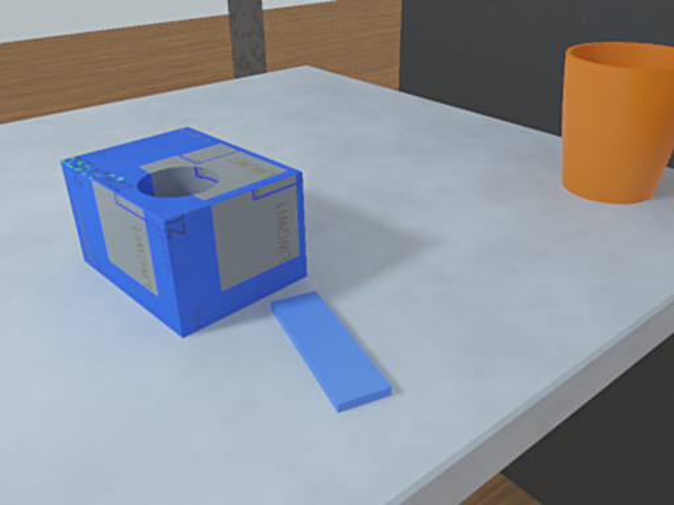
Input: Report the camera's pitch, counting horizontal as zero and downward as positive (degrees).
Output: 29°
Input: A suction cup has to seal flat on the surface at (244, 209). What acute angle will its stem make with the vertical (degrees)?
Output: 90°
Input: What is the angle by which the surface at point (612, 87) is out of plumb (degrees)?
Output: 5°
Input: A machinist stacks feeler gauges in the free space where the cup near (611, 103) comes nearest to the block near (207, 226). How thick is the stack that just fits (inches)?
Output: 8 inches
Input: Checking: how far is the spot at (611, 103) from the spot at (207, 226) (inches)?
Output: 10 inches
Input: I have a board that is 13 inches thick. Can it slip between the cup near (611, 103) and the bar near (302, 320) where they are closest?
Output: no
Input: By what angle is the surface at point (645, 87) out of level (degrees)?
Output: 86°
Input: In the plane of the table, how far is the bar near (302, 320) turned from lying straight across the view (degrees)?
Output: 66°
